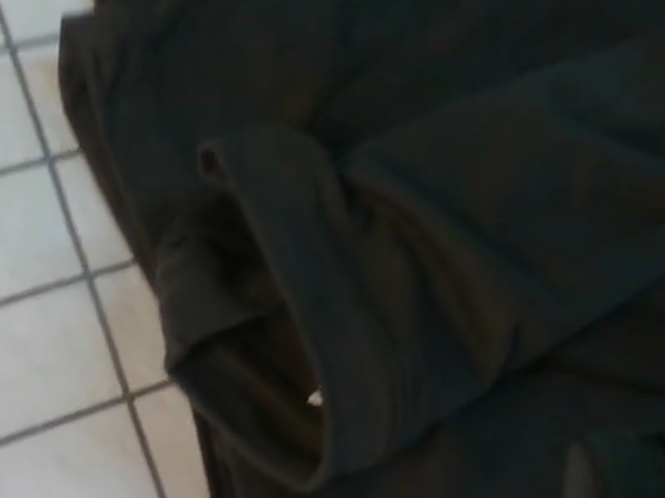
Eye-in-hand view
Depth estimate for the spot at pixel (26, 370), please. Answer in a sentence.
Along the camera's viewing axis, the spot at pixel (26, 370) is 33.9 centimeters out.
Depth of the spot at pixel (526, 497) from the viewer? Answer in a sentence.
Measured from the camera, the spot at pixel (526, 497) is 36.4 centimeters away.
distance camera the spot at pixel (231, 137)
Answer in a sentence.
The picture puts the spot at pixel (231, 137) at a depth of 32.9 centimeters.
